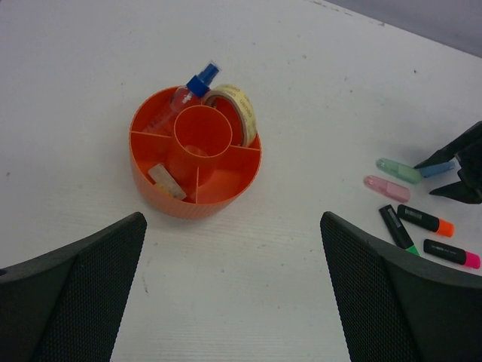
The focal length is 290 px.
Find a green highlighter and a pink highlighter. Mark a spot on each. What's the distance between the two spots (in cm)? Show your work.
Green highlighter: at (395, 169), depth ≈ 51.5 cm
Pink highlighter: at (382, 186), depth ≈ 49.3 cm
Gap across the image ≈ 4.6 cm
Depth gap = 51.5 - 49.3 = 2.2 cm
Distance = √(gap across the image² + depth gap²) = √(4.6² + 2.2²) = 5.1 cm
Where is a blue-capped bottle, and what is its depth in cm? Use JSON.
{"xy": [188, 96], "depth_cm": 33.0}
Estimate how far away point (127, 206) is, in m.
0.376
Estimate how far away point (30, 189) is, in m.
0.349
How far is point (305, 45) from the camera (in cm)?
54.8
